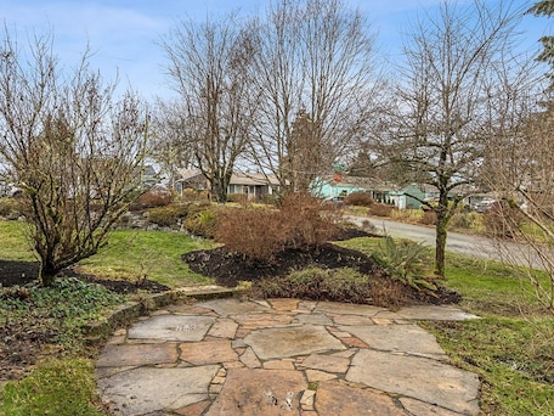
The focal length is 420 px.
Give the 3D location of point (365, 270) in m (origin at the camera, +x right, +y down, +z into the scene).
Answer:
(1.38, 1.00, 6.66)

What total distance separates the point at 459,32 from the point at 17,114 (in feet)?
20.8

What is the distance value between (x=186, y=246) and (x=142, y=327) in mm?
5725

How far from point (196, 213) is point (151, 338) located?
8758 mm

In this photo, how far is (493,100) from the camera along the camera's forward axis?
6.13 metres

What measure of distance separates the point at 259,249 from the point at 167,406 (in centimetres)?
431

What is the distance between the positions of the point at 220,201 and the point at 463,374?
1363cm

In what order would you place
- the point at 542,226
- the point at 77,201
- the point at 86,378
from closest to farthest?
1. the point at 86,378
2. the point at 542,226
3. the point at 77,201

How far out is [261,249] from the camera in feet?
22.0

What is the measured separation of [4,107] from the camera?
4091mm

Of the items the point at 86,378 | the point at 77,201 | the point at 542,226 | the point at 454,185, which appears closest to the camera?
the point at 86,378

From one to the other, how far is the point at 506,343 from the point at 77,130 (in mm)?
4849

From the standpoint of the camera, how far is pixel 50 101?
4.39 m

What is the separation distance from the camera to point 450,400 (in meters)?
2.67

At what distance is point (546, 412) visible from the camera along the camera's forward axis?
8.49ft

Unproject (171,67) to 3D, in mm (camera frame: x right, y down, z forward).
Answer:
(-3946, -5230, 15454)

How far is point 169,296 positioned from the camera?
500 cm

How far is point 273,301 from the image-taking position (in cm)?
544

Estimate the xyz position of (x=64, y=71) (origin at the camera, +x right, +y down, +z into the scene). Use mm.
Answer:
(-2410, -1550, 4603)

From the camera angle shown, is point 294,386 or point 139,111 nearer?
point 294,386

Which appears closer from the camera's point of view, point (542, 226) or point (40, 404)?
point (40, 404)

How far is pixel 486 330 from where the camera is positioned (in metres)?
4.40

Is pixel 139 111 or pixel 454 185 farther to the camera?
pixel 454 185
